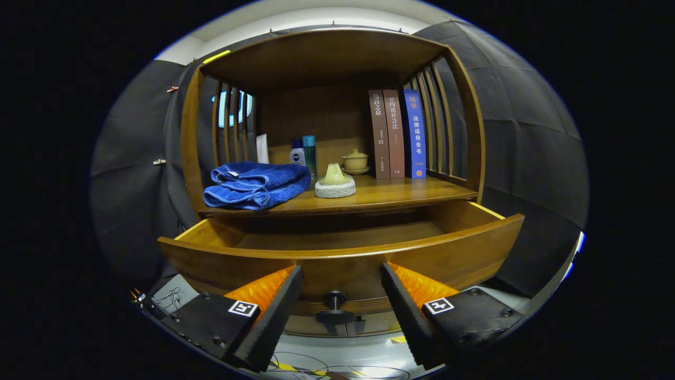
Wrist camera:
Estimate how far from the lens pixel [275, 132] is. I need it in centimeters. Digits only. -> 54.3
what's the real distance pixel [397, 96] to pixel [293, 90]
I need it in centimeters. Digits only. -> 37.5
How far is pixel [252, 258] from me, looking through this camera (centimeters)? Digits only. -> 13.7
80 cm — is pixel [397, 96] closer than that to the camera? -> Yes
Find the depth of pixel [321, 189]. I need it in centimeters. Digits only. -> 29.2
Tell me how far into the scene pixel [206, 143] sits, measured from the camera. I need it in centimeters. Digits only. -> 78.3
